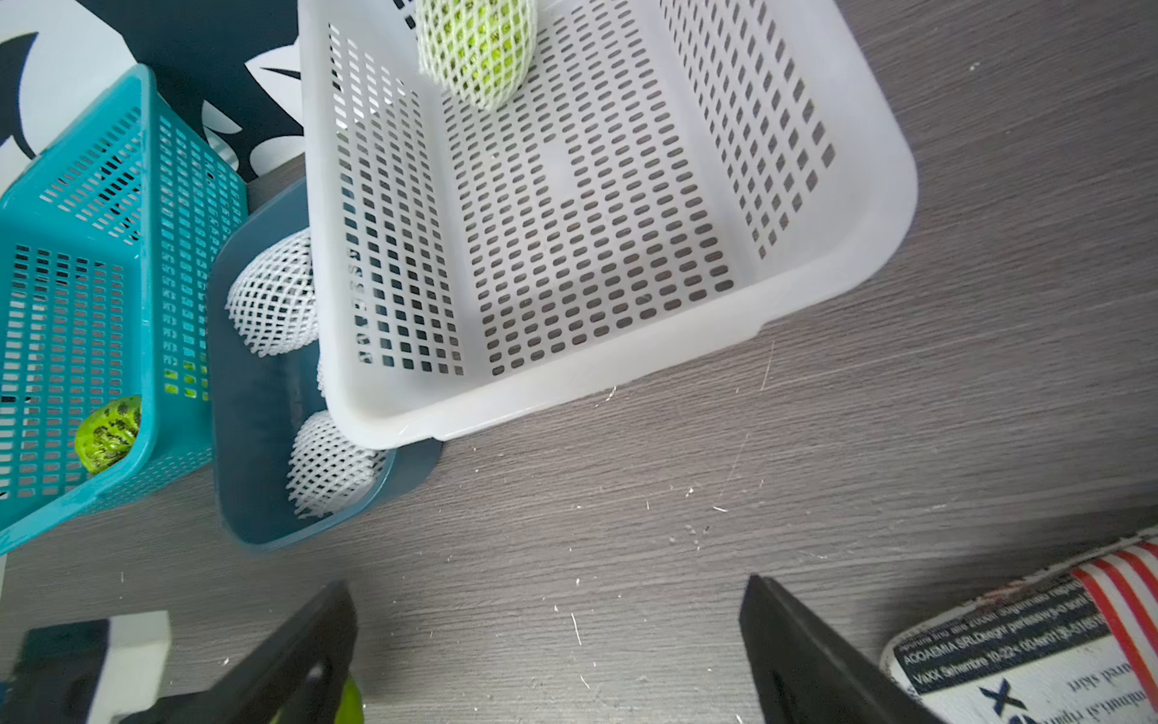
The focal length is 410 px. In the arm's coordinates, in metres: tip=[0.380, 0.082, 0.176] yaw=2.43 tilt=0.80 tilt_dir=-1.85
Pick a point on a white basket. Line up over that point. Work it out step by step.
White basket: at (552, 245)
Spot straight below the gripper: (666, 524)
Error right in the picture ~ -0.068 m
Error up in the picture ~ 0.175 m
Picture right, in the arm's axes = (cos(yaw), sin(yaw)) = (cos(2.43), sin(2.43)) = (-0.757, 0.653)
Picture up, in the arm's axes = (-sin(yaw), cos(yaw)) = (-0.653, -0.757)
Move = error right * picture right + error up * picture up = -0.068 * (-0.757, 0.653) + 0.175 * (-0.653, -0.757) = (-0.063, -0.177) m
New position = tip + move = (0.380, 0.082) + (-0.063, -0.177) = (0.317, -0.095) m
Distance to move = sqrt((-0.063)**2 + (-0.177)**2) = 0.188 m
Lined up before the move (within 0.02 m)? 0.188 >= 0.02, so no
